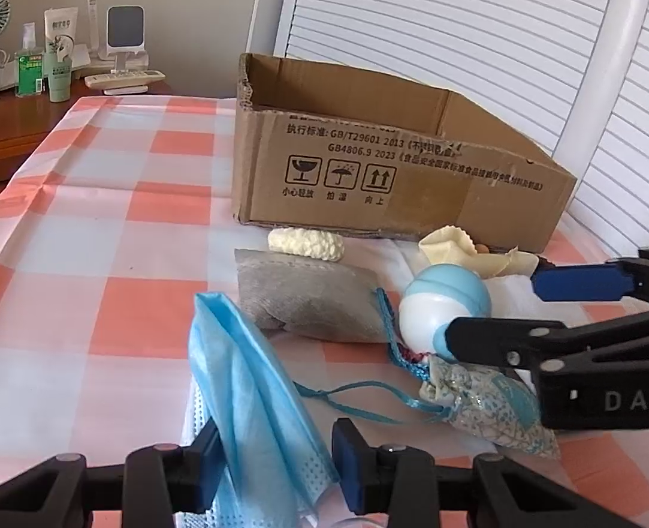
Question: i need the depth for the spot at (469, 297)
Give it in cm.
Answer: 20.2

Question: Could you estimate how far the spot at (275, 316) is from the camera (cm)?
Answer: 20.7

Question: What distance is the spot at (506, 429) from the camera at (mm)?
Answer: 172

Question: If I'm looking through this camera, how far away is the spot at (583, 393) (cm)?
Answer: 10.2

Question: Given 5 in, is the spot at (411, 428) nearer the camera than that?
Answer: No.

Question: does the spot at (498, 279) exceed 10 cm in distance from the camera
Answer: Yes.

